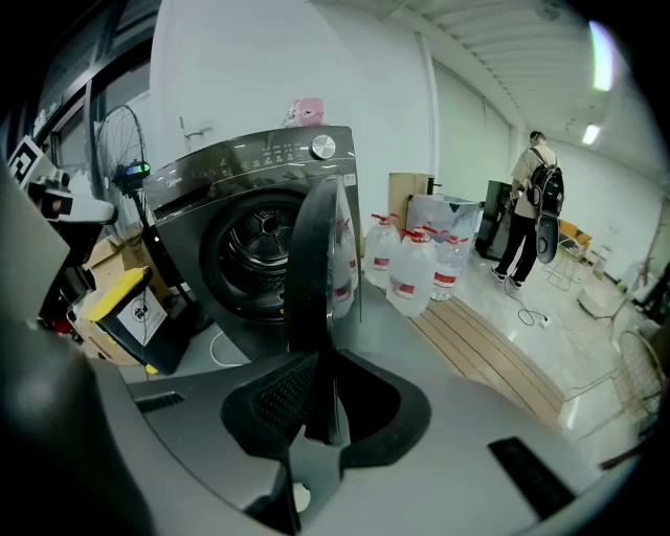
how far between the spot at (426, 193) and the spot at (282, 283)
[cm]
164.6 centimeters.
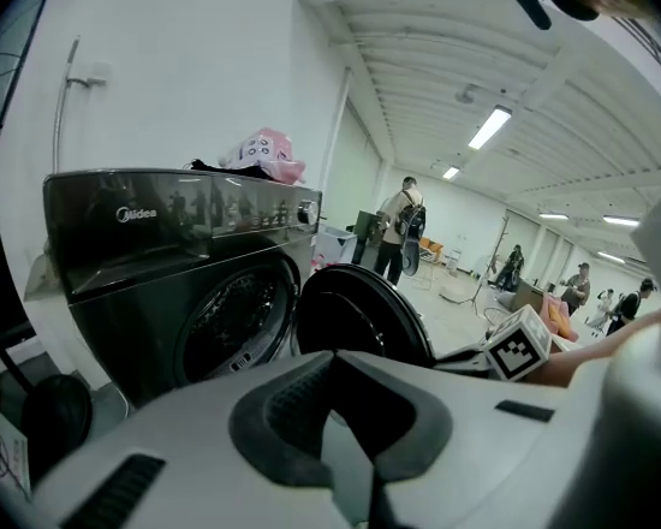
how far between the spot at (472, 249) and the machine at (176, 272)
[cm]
592.4 centimeters.
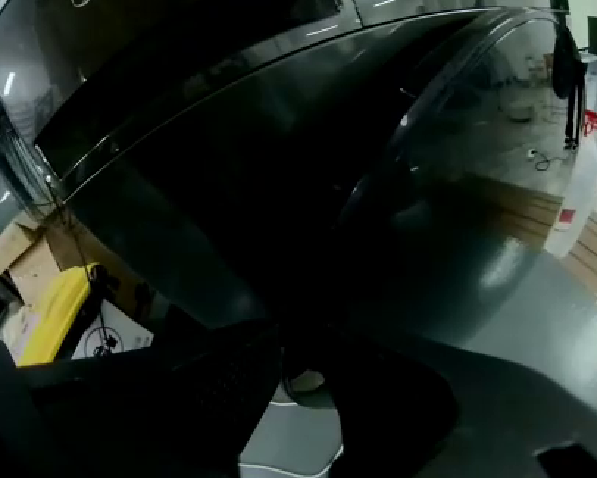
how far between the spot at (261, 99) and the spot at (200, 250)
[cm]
10.0 centimeters.
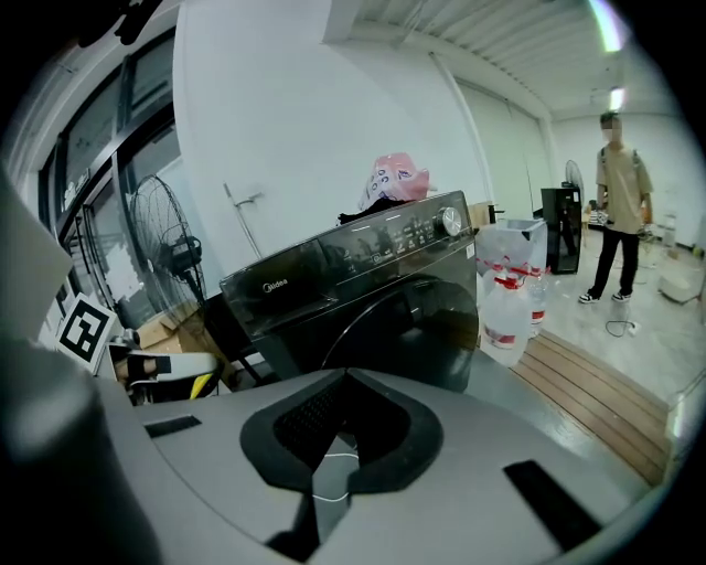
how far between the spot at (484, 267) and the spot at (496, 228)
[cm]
34.0 centimeters.
